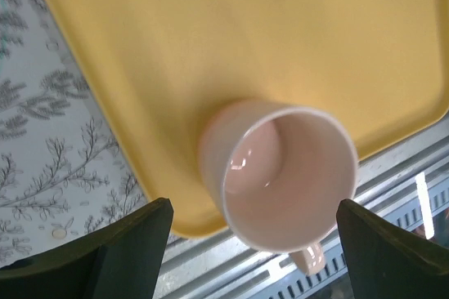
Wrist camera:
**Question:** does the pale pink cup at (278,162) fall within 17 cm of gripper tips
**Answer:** yes

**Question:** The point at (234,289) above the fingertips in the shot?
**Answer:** no

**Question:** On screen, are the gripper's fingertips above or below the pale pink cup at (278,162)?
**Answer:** below

